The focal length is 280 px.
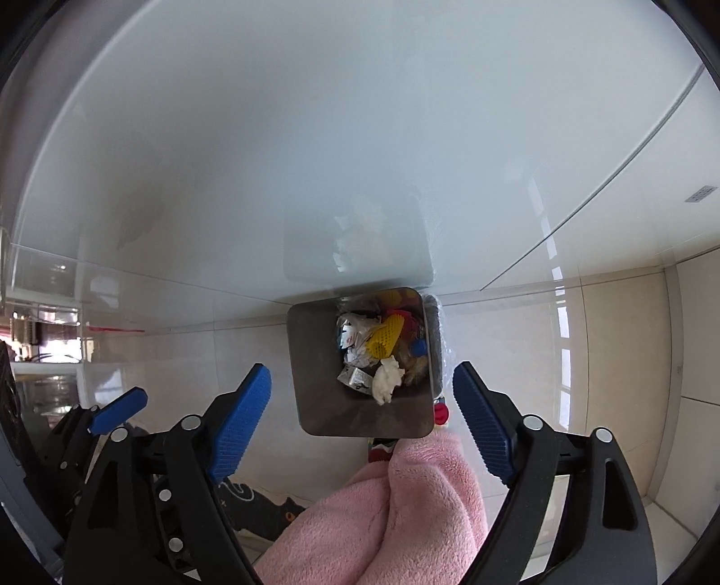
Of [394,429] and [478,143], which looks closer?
[478,143]

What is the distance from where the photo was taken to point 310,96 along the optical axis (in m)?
0.063

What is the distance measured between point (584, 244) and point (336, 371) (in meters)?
0.436

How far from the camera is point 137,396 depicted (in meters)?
0.146

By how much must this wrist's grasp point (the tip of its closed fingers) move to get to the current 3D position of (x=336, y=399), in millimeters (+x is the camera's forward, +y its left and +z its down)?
(321, 39, 141)

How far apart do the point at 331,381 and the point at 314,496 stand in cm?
57.0

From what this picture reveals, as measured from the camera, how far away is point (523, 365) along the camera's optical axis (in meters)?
0.617

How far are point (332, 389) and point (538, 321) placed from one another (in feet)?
1.809

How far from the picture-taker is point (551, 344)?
1.974 feet

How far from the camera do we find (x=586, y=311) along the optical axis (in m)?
0.582

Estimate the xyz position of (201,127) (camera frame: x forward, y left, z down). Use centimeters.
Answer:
(6.4, 4.9, -5.2)

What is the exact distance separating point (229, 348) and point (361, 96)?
0.910 m

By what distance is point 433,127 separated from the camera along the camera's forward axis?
3.18 inches

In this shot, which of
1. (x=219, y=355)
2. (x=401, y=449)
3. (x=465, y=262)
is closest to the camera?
(x=465, y=262)

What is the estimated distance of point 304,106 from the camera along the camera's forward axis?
0.067 m

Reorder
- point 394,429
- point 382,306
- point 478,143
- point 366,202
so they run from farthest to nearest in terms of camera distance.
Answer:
point 382,306 → point 394,429 → point 366,202 → point 478,143

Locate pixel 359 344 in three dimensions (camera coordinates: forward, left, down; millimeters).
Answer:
(465, 0, 81)

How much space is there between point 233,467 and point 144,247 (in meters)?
0.150

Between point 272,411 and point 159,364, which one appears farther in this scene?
point 159,364

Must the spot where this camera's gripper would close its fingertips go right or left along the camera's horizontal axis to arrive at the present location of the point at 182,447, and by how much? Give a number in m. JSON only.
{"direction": "left", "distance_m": 0.058}

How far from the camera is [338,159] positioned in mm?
98

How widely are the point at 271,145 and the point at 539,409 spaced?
0.812 meters

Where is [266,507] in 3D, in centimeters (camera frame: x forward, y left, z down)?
(75.2, 34.1, 77.6)

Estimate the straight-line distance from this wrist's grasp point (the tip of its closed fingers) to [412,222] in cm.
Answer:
10.0

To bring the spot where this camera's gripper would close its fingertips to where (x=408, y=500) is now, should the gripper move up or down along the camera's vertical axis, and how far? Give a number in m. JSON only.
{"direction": "down", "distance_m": 0.346}

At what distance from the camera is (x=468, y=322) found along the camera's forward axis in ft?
2.174

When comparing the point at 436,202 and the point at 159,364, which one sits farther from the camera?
the point at 159,364
